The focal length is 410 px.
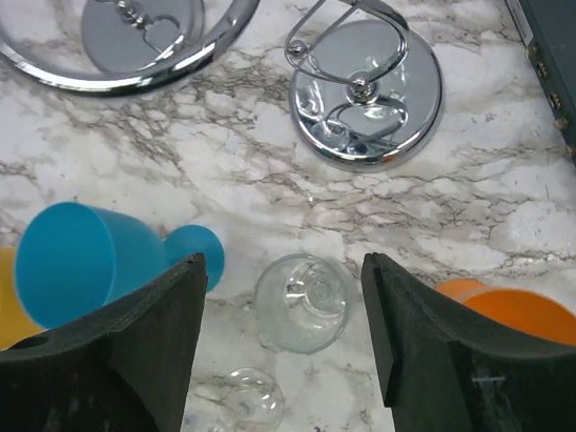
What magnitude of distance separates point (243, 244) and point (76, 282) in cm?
15.6

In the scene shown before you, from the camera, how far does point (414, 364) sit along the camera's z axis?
9.1 centimetres

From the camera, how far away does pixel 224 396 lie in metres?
0.408

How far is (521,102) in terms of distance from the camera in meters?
0.360

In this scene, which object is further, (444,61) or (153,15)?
(153,15)

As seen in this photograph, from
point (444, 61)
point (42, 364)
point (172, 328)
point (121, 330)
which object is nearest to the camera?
point (42, 364)

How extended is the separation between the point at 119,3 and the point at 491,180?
0.414 meters

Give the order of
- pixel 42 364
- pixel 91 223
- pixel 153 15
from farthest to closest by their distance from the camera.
pixel 153 15, pixel 91 223, pixel 42 364

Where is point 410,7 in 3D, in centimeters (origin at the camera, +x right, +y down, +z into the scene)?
(12.0, -20.4, 39.4)

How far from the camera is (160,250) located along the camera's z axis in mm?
319

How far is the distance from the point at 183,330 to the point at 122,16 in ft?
1.429

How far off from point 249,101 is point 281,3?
110 millimetres

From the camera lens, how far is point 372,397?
1.218 ft

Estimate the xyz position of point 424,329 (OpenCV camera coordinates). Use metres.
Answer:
(0.027, 0.023, 0.082)

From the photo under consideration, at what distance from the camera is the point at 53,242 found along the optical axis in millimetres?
299

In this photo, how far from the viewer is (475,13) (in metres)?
0.377

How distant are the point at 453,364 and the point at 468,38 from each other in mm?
392

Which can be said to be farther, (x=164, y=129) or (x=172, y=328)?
(x=164, y=129)

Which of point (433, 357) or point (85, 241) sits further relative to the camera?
point (85, 241)

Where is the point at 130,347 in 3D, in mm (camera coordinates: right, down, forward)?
(-33, 28, 88)

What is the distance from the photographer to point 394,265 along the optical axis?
5.04 inches

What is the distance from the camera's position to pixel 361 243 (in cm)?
38.6

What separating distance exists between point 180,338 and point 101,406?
0.143 feet
